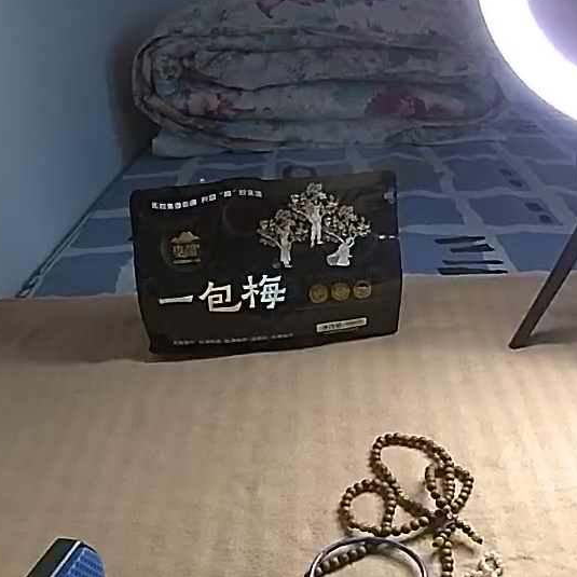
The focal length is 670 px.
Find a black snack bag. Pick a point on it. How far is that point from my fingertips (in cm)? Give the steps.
Where the fingertips would meet: at (365, 535), depth ≈ 13.1 cm
Black snack bag: at (242, 263), depth ≈ 56.7 cm
Ahead = object depth − fingertip depth = 56.7 − 13.1 = 43.6 cm
Right of the fingertips ≈ -10.8 cm
Down from the fingertips ≈ -12.0 cm
Distance = √(ahead² + right² + down²) = √(43.6² + (-10.8)² + (-12.0)²) = 46.5 cm
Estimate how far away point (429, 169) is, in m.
1.10
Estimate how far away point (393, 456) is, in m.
0.48
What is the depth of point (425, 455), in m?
0.48
